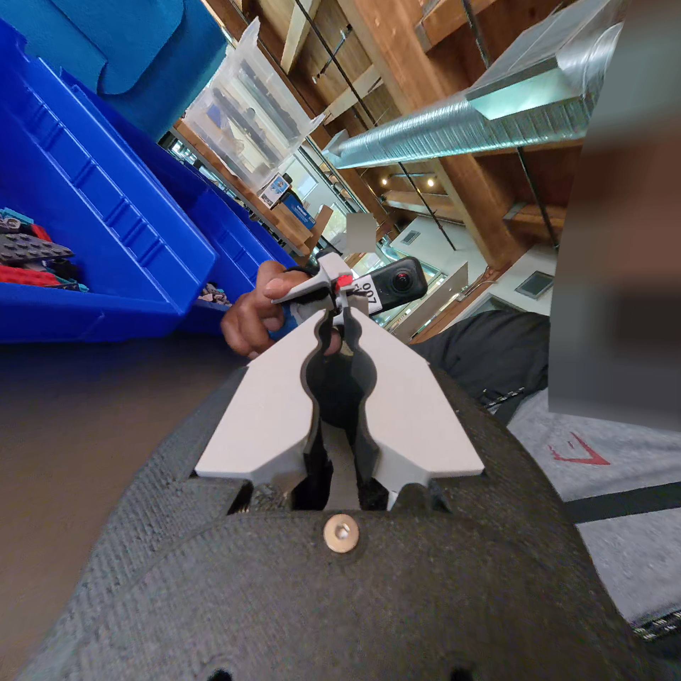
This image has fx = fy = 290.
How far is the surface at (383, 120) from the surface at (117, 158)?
555.0 centimeters or so.

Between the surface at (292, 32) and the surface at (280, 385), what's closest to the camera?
Pretty sure it's the surface at (280, 385).

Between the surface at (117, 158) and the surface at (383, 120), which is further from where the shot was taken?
That's the surface at (383, 120).

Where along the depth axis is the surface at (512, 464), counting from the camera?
Depth: 6.5 centimeters.

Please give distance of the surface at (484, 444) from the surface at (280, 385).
About 5.7 centimeters, straight-line.

